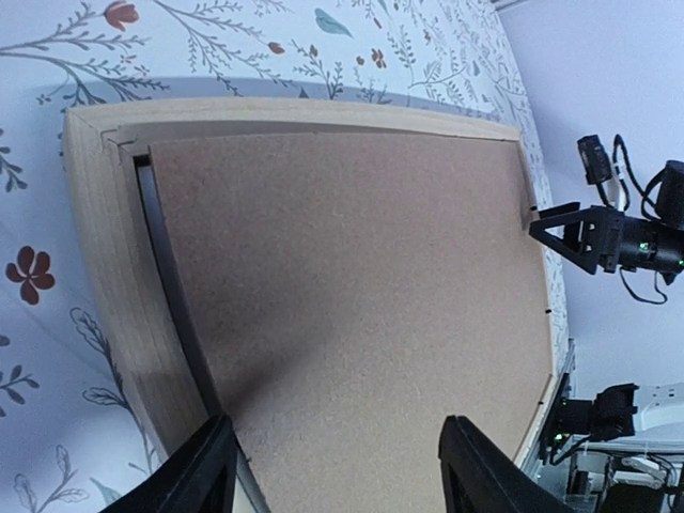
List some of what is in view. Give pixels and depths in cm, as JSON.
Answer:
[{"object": "board", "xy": [353, 278], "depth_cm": 15.9}]

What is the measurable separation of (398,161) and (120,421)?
0.593 feet

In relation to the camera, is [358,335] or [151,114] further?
[358,335]

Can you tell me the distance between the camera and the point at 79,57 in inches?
3.80

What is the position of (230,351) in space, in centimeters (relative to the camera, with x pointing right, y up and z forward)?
(-3.5, -3.2, 11.2)

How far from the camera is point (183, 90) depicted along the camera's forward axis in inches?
5.05

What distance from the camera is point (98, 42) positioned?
10.2 centimetres

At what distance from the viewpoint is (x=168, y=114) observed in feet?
0.36

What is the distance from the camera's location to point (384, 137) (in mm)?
192

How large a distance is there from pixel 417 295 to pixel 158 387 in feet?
0.45

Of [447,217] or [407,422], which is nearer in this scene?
[407,422]

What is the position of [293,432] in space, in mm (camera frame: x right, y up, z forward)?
(-17, -67, 123)

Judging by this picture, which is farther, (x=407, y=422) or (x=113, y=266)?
(x=407, y=422)

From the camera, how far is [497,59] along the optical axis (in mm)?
465

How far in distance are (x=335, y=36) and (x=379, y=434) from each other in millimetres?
223

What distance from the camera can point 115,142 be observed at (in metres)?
0.10

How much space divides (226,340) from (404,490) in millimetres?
131

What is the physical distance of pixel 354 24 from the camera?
8.42 inches
